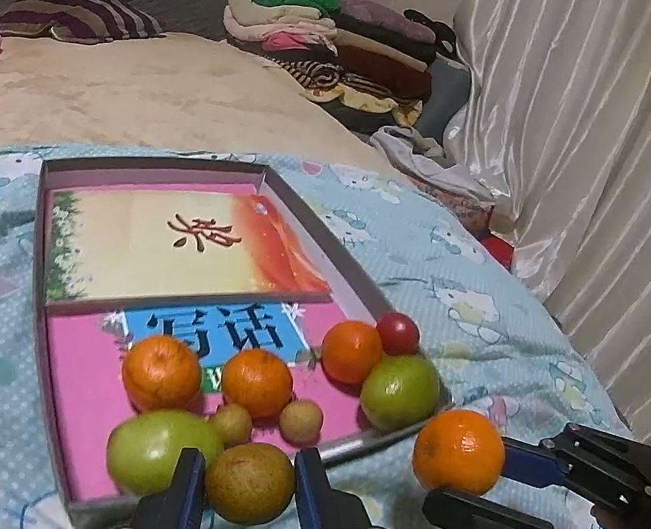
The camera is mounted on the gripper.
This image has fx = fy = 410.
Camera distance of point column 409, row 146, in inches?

Its depth is about 63.9 inches.

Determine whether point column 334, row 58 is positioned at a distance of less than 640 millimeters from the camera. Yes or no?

No.

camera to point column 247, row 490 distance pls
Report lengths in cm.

Roughly 9.5 centimeters from the viewpoint.

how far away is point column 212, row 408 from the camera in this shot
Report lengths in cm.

20.0 centimeters, roughly.

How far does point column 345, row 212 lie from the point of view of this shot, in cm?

Approximately 47.2 centimeters.

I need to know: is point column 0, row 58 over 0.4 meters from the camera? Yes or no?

Yes.

